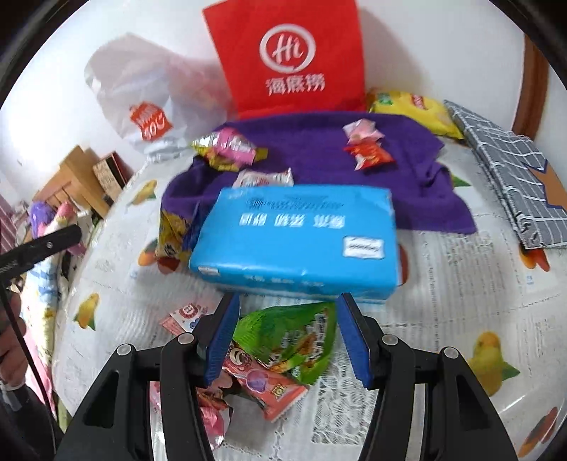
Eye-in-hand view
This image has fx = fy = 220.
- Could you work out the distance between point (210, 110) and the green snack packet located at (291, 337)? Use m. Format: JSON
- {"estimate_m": 0.398}
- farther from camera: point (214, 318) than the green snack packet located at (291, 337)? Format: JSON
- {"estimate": false}
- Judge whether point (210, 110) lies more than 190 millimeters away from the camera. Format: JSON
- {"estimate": true}
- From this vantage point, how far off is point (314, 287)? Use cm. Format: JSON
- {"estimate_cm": 14.5}
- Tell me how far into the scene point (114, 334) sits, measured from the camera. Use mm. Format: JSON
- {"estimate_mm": 188}
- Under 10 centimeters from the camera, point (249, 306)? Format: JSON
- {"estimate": false}
